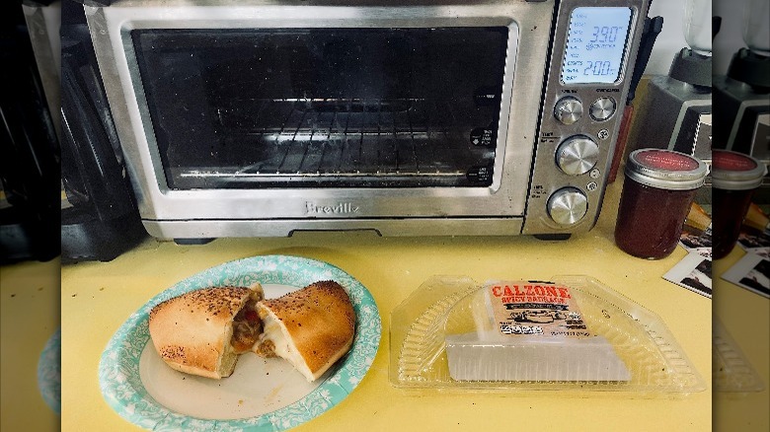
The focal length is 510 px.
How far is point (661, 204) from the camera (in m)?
0.696
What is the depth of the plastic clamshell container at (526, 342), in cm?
53.4
